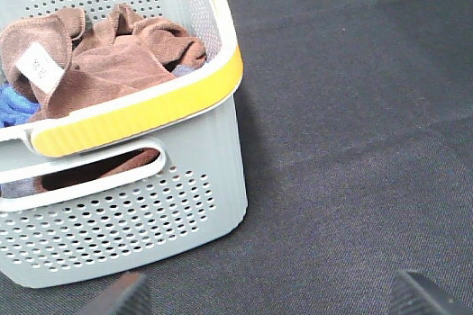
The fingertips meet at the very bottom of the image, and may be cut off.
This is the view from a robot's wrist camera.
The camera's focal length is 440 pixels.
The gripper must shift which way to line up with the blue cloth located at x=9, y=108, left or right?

Left

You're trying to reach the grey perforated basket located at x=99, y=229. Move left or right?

Left

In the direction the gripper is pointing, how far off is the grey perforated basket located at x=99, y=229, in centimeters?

About 22.1 cm

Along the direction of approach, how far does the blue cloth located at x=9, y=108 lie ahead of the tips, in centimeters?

About 36.3 cm

